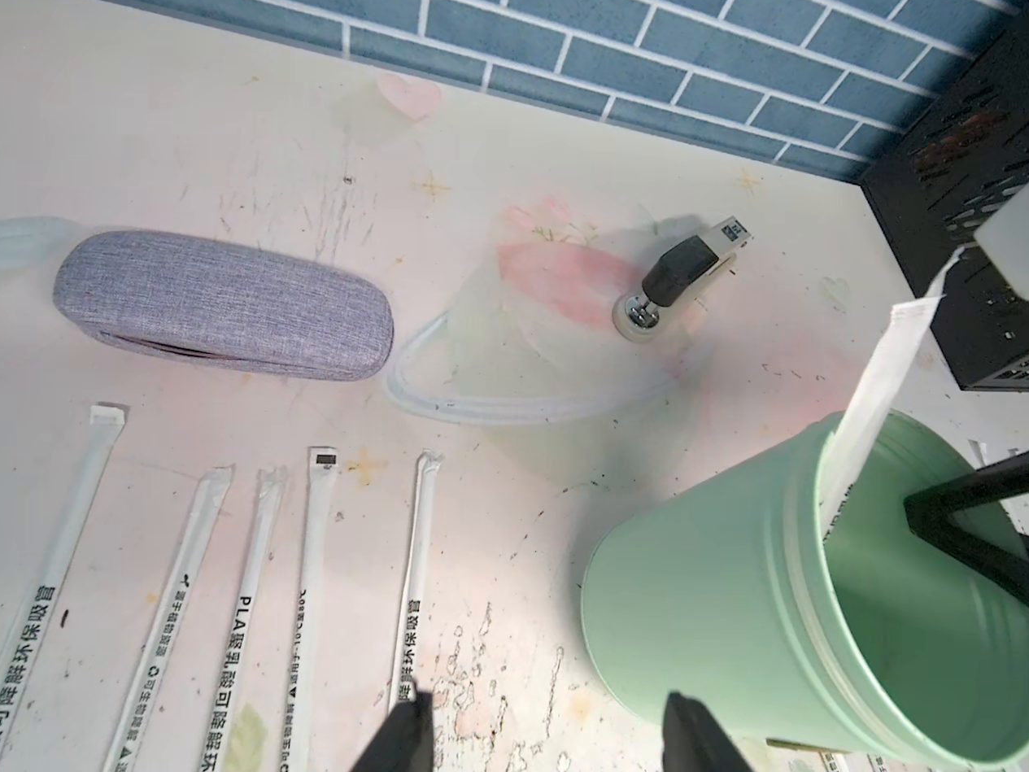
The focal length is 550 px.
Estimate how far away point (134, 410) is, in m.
0.282
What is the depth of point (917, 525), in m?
0.216
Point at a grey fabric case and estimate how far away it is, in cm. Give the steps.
Location: (170, 295)
Edges: (214, 365), (235, 245)
Span in the image = sqrt((235 - 214)^2 + (365 - 245)^2) = 122 px
Actual span: about 6.2 cm
Distance = focal length * actual span / span in the image = 550 * 6.2 / 122 = 28.0 cm
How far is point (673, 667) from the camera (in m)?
0.222
